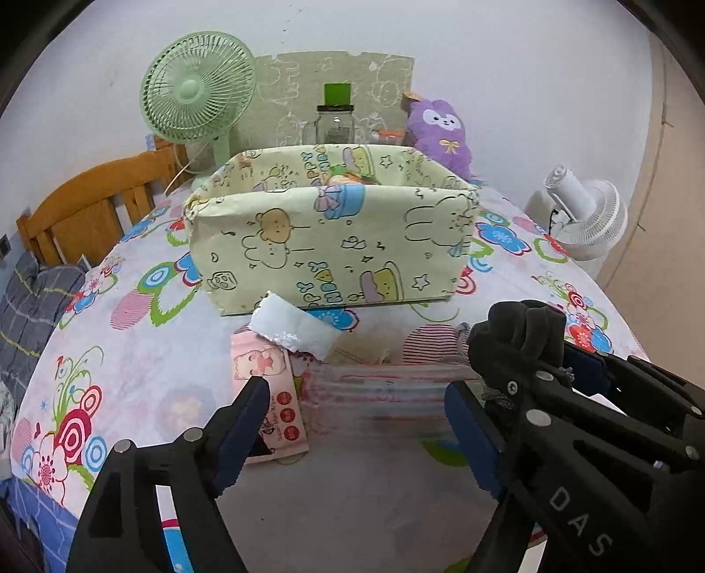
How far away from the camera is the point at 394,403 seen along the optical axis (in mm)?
148

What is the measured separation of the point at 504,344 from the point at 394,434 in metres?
0.08

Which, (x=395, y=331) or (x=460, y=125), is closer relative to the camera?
(x=395, y=331)

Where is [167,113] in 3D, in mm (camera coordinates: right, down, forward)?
(-308, -318, 275)

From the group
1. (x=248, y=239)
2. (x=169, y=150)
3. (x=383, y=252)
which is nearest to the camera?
(x=248, y=239)

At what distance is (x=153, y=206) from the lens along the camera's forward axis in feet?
1.86

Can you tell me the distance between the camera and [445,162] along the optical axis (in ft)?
1.55

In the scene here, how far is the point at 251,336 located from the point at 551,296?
0.941 ft

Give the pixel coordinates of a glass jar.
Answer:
(335, 124)

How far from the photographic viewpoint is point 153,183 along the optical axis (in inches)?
20.56

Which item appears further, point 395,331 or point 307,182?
point 307,182

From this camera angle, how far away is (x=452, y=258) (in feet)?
0.62

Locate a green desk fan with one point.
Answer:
(198, 93)

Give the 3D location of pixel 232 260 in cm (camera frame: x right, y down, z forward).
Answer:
(-7.9, -3.1, 16.1)

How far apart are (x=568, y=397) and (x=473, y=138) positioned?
0.74 meters

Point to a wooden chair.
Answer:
(97,203)

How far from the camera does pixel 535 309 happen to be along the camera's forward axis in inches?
3.80

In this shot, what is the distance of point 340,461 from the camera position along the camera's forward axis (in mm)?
128

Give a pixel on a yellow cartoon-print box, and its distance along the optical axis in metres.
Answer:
(335,247), 0.166 metres

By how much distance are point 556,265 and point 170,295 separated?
1.466 feet

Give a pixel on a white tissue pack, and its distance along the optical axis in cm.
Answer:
(295,326), 16.9 cm

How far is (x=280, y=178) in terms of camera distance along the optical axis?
0.26 meters
